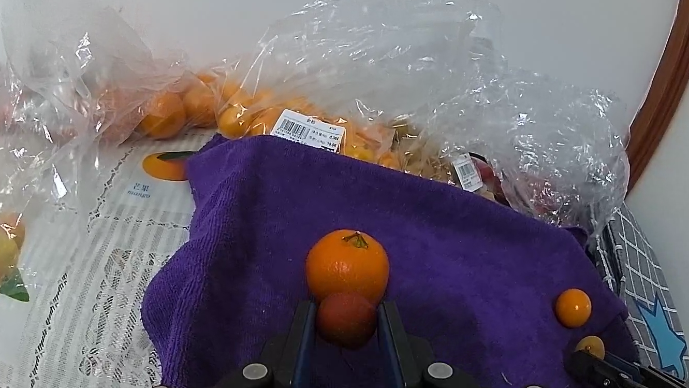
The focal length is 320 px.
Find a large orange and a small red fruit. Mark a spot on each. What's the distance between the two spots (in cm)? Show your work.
Large orange: at (346, 261), depth ≈ 14.9 cm
Small red fruit: at (346, 317), depth ≈ 11.4 cm
Difference in the image plane ≈ 1.7 cm
Depth difference = 14.9 − 11.4 = 3.5 cm
Straight-line distance = √(difference in the image plane² + depth difference²) = √(1.7² + 3.5²) = 3.9 cm
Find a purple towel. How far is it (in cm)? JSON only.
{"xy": [479, 273], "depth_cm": 23.0}
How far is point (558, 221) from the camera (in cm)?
31.0
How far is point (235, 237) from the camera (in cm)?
14.9
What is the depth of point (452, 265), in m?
0.227
